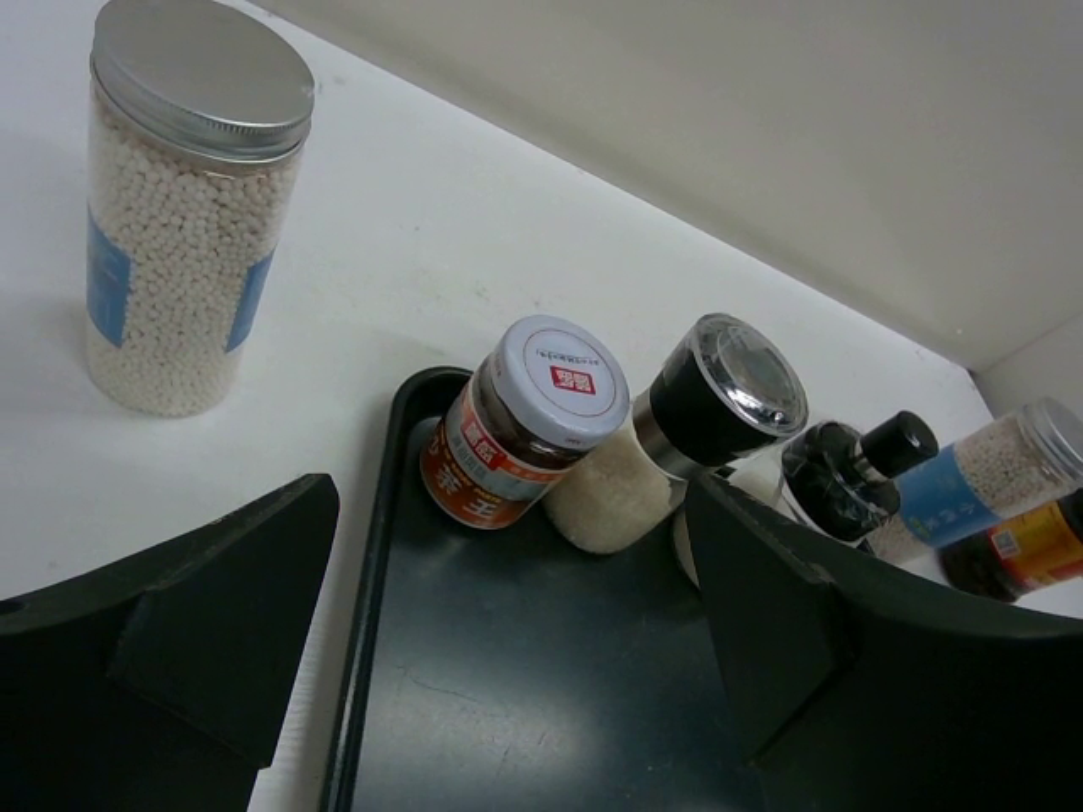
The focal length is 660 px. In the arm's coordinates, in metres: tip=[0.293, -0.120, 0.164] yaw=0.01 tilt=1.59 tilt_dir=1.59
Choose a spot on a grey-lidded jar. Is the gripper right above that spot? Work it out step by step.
Grey-lidded jar: pixel (200, 93)
Where the gripper would land: (314, 684)
Error right in the image ≈ -0.097 m
Error up in the image ≈ 0.096 m
Image right, in the arm's axes = (cos(yaw), sin(yaw)) = (cos(0.01), sin(0.01)) = (1.000, 0.010)
Image up, in the arm's axes = (-sin(yaw), cos(yaw)) = (-0.010, 1.000)
Move = error right × image right + error up × image up = -0.097 × (1.000, 0.010) + 0.096 × (-0.010, 1.000) = (-0.098, 0.095) m
Target = tip + move = (0.293, -0.120) + (-0.098, 0.095) = (0.195, -0.025) m
Distance to move = √((-0.098)² + 0.095²) = 0.136 m
Lined up (within 0.02 m)? 0.136 ≥ 0.02, so no
